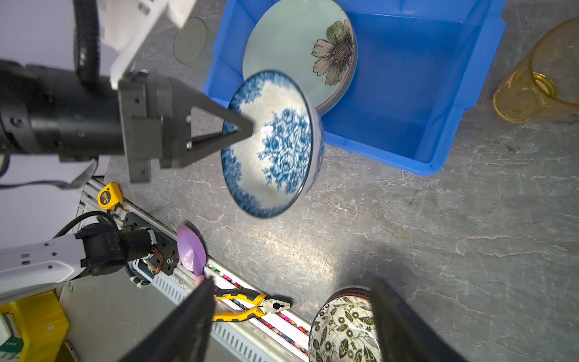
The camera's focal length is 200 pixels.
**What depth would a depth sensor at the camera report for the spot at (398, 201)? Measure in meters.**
Approx. 0.319 m.

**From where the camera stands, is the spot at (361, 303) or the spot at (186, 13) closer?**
The spot at (186, 13).

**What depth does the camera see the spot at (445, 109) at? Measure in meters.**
Approx. 0.241 m.

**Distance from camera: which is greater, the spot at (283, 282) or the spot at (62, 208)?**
The spot at (62, 208).

